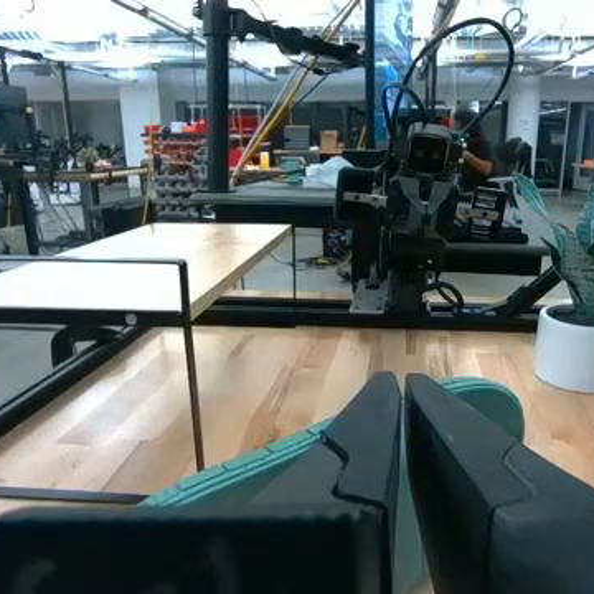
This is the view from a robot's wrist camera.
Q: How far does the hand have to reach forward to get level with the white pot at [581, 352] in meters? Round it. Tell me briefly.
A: Estimated 0.32 metres.
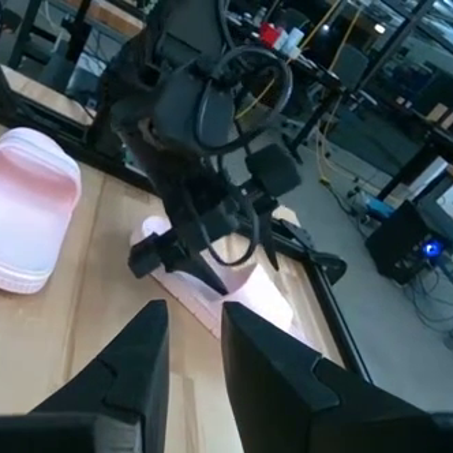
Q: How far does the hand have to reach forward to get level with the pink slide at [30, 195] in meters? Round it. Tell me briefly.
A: Estimated 0.35 metres.
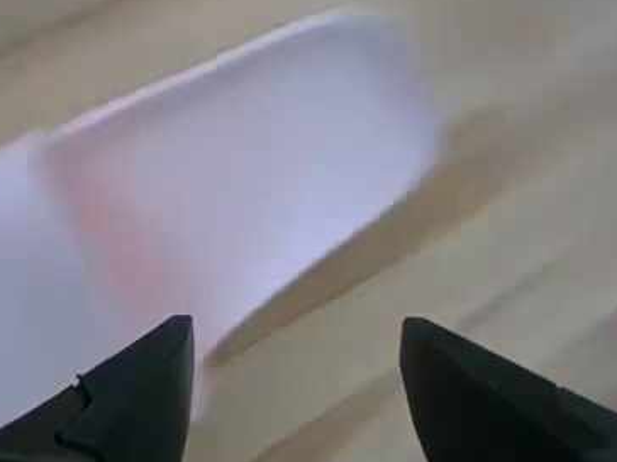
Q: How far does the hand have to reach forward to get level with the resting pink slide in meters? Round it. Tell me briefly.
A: Estimated 0.08 metres.
